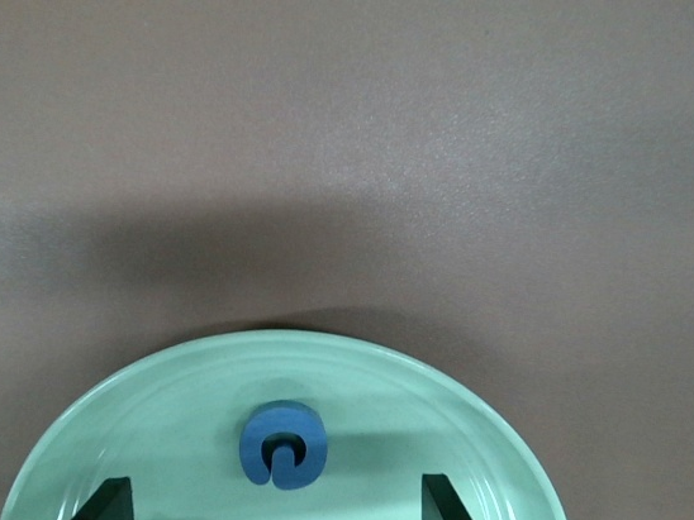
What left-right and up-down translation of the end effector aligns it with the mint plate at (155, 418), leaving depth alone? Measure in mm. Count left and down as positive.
44, -18
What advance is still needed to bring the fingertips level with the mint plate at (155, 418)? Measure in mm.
13
